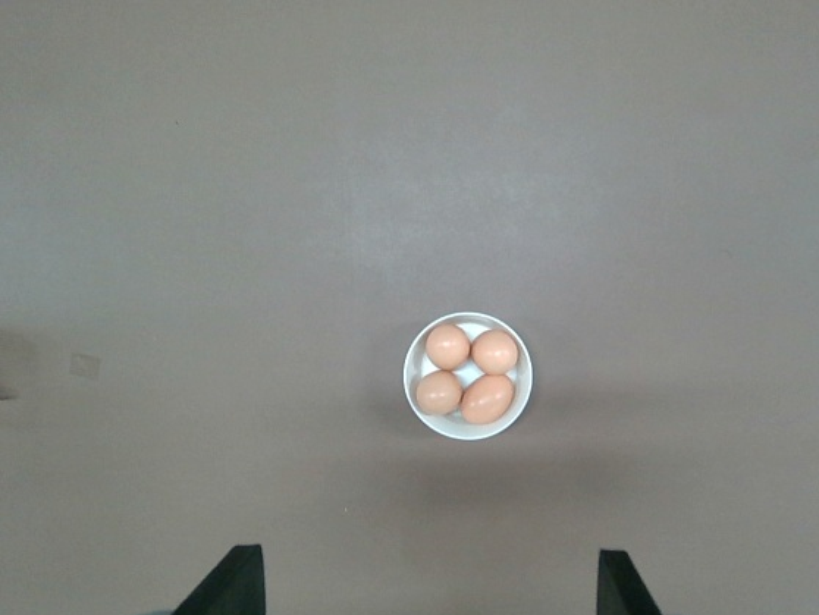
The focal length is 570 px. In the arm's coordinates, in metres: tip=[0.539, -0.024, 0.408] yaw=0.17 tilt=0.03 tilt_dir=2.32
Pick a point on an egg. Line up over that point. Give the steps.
Egg: pixel (490, 395)
Going straight down, the gripper lands at: (465, 381)
Offset right in the picture: about 0.024 m
Offset up in the picture: about -0.010 m
Picture right, in the arm's axes = (cos(yaw), sin(yaw)) = (cos(0.17), sin(0.17)) = (0.986, 0.169)
Picture up, in the arm's axes = (-sin(yaw), cos(yaw)) = (-0.169, 0.986)
Move = offset right * picture right + offset up * picture up = 0.024 * (0.986, 0.169) + (-0.010) * (-0.169, 0.986) = (0.025, -0.006) m
New position = tip + move = (0.539, -0.024) + (0.025, -0.006) = (0.564, -0.030) m
Length of the move = sqrt(0.025^2 + (-0.006)^2) = 0.026 m
Lined up already (within 0.02 m)? 0.026 >= 0.02, so no
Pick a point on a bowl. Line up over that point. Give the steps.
Bowl: pixel (474, 323)
Going straight down, the gripper lands at: (465, 381)
Offset right in the picture: about 0.009 m
Offset up in the picture: about 0.055 m
Picture right, in the arm's axes = (cos(yaw), sin(yaw)) = (cos(0.17), sin(0.17)) = (0.986, 0.169)
Picture up, in the arm's axes = (-sin(yaw), cos(yaw)) = (-0.169, 0.986)
Move = offset right * picture right + offset up * picture up = 0.009 * (0.986, 0.169) + 0.055 * (-0.169, 0.986) = (0.000, 0.056) m
New position = tip + move = (0.539, -0.024) + (0.000, 0.056) = (0.539, 0.032) m
Length of the move = sqrt(0.000^2 + 0.056^2) = 0.056 m
Lined up already (within 0.02 m)? 0.056 >= 0.02, so no
